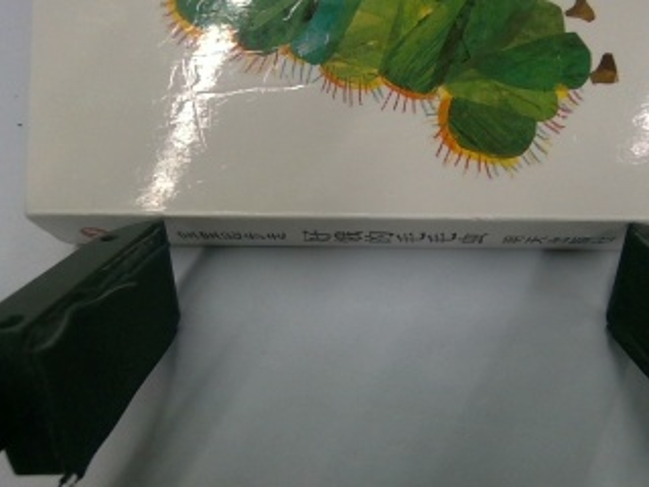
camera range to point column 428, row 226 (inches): 3.4
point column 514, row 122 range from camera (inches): 3.3
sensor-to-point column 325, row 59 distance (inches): 3.4
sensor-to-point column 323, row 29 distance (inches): 3.5
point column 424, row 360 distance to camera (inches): 3.5
